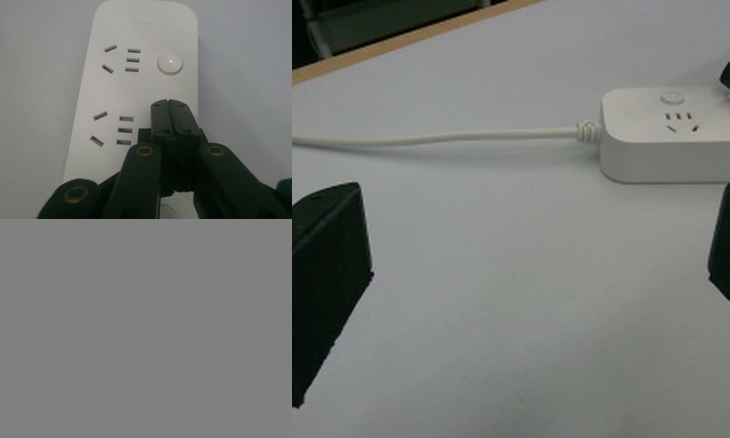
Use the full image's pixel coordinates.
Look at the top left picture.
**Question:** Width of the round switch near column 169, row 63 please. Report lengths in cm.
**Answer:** 1.5 cm.

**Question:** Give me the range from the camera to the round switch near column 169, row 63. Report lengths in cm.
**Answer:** 12.2 cm.

